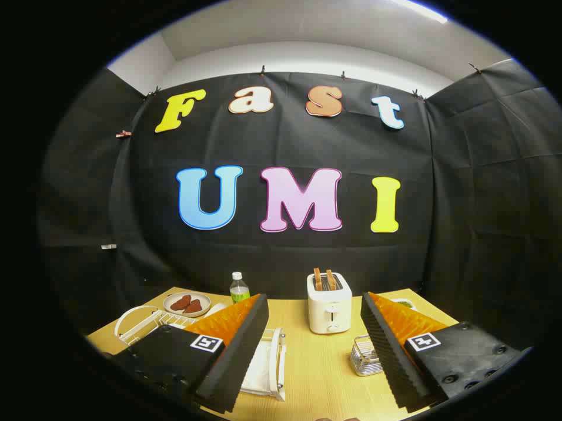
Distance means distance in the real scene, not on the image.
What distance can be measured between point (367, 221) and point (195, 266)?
825 millimetres

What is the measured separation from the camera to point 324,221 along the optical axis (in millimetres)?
791

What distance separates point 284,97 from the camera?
2.655 feet

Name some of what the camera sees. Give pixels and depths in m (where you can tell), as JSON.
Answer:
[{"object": "small bottle", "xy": [240, 288], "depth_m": 0.525}, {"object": "small metal wire basket", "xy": [364, 355]}, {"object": "white wire dish rack", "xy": [151, 322]}, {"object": "white toaster", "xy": [329, 306], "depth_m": 0.424}, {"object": "wooden table", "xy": [319, 376]}]

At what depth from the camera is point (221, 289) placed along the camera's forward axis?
794 millimetres

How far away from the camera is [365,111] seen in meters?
0.821

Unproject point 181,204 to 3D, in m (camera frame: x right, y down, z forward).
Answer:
(-0.455, -0.035, 0.795)

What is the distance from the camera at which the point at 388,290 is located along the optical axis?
2.583 feet

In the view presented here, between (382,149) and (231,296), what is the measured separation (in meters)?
0.966

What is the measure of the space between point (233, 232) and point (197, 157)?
0.424 meters

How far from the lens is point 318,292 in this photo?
1.562 feet

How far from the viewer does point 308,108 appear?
0.813 metres

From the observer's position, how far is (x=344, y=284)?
0.512 metres

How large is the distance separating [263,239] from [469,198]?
3.441 ft

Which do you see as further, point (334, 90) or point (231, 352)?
point (334, 90)

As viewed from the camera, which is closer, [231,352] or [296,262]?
[231,352]

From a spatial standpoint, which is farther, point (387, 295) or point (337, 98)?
point (337, 98)

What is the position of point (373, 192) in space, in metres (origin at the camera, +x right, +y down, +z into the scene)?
(0.418, -0.101, 0.804)
